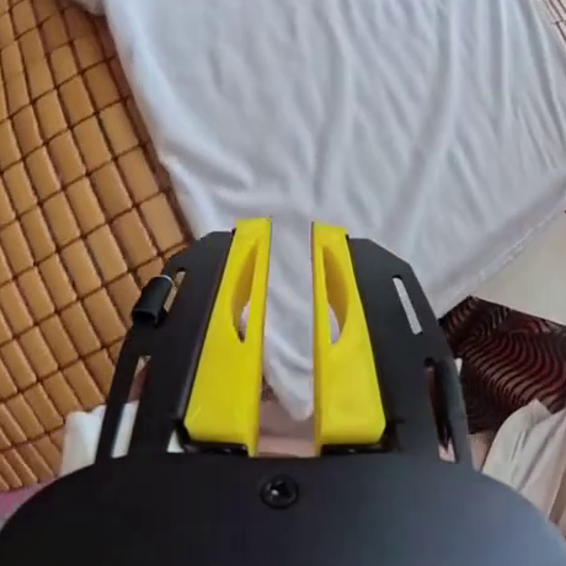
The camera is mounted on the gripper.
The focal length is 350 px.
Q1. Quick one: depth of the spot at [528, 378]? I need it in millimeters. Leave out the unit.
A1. 373

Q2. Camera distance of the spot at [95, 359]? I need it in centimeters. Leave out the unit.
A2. 24.9

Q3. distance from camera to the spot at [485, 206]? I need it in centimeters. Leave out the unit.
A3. 27.2

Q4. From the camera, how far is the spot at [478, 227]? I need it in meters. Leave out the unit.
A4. 0.274

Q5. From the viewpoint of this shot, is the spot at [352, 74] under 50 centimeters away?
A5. Yes.

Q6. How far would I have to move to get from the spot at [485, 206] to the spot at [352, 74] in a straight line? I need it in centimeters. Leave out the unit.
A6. 16.5

